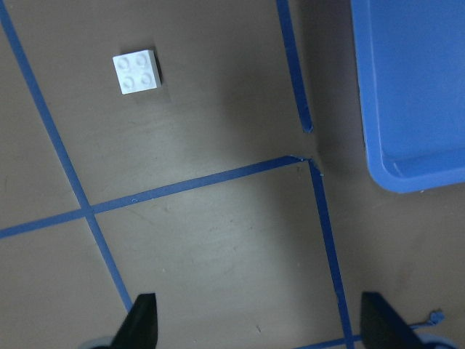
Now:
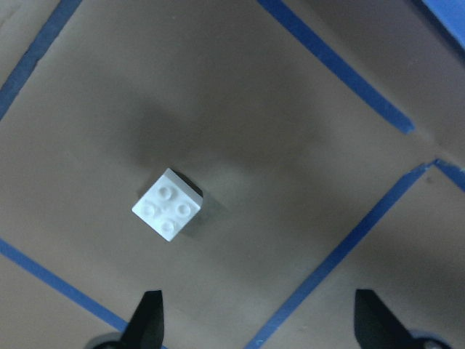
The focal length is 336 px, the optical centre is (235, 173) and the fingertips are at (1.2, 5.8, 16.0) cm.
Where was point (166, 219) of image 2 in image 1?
[130, 79]
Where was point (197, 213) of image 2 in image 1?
[152, 90]
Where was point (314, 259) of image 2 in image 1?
[204, 170]
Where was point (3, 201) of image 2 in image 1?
out of view
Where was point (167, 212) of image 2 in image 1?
[133, 75]
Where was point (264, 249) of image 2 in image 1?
[177, 143]
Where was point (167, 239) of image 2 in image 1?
[122, 92]
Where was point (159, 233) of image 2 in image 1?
[120, 84]
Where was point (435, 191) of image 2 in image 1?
[298, 177]
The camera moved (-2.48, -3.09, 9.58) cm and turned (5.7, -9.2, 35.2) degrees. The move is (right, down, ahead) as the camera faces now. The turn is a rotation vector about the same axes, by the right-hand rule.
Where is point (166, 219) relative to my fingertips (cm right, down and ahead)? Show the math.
Same point in image 1: (130, 79)
Lens distortion: small
Without the rotation = (130, 79) rotated by (-5.7, 9.2, -35.2) degrees = (162, 173)
Parallax in y = 173 - 219 = -46 px
Pixels from centre = 173 - 173 = 0 px
Depth = (focal length · move down - pixels from centre · move ahead) / parallax = (336 · (-3.09) - 0 · 9.58) / (-46) = (-1038.24 - 0) / (-46) = -1038.24 / (-46) = 22.6 cm
Right of the camera = (x - centre x) · depth / focal length = (166 - 235) · 22.6 / 336 = -4.6 cm
Down from the camera = (y - centre y) · depth / focal length = (219 - 173) · 22.6 / 336 = 3.1 cm
From the fingertips = (right, down, depth) - fingertips = (-4.6, 3.1, 22.6) - (1.2, 5.8, 16.0) = (-5.8, -2.7, 6.6) cm
Between the fingers? no
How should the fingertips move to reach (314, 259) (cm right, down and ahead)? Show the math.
Same point in image 1: (204, 170)
Lens distortion: small
Without the rotation = (204, 170) rotated by (-5.7, 9.2, -35.2) degrees = (269, 204)
Parallax in y = 204 - 259 = -55 px
Pixels from centre = 204 - 173 = 31 px
Depth = (focal length · move down - pixels from centre · move ahead) / parallax = (336 · (-3.09) - 31 · 9.58) / (-55) = (-1038.24 - 296.98) / (-55) = -1335.22 / (-55) = 24.3 cm
Right of the camera = (x - centre x) · depth / focal length = (314 - 235) · 24.3 / 336 = 5.7 cm
Down from the camera = (y - centre y) · depth / focal length = (259 - 173) · 24.3 / 336 = 6.2 cm
From the fingertips = (right, down, depth) - fingertips = (5.7, 6.2, 24.3) - (1.2, 5.8, 16.0) = (4.5, 0.4, 8.3) cm
Between the fingers? no
